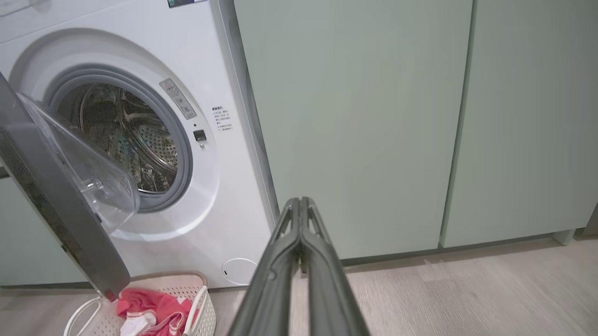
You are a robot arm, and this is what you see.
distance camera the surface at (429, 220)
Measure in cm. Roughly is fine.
The camera is 60 cm from the surface at (429, 220).
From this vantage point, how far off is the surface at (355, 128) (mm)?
Looks like 482 mm.
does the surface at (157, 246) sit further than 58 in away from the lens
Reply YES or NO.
NO.
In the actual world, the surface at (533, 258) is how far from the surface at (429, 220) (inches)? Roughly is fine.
~15 in
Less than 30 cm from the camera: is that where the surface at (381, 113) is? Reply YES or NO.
NO.
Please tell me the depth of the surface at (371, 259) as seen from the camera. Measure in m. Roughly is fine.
Approximately 0.67 m.
